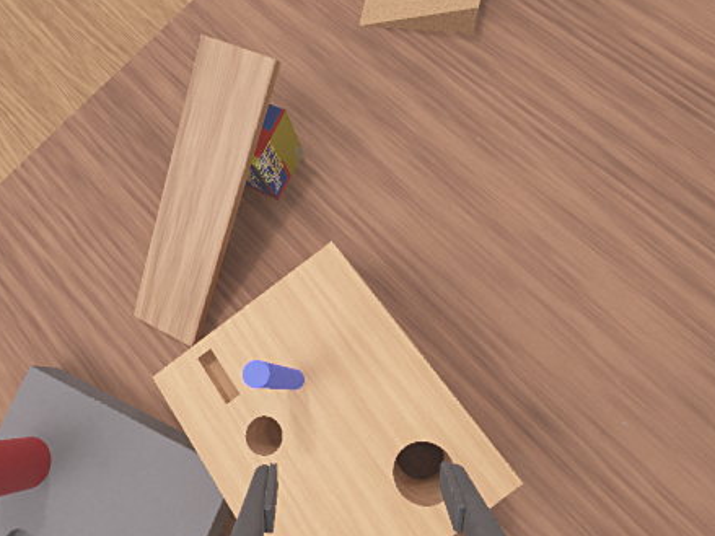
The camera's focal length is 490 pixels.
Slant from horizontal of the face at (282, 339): 0 degrees
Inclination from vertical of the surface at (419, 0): 74 degrees
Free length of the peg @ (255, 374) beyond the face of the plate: 6cm
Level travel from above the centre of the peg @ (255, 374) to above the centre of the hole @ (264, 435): 3cm
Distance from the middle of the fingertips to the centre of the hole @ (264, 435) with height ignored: 5cm
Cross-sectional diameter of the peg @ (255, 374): 1cm
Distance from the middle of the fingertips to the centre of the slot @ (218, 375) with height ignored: 8cm
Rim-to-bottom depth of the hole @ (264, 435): 3cm
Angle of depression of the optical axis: 74 degrees
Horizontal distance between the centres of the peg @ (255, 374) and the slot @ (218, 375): 4cm
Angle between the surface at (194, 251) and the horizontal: 25 degrees
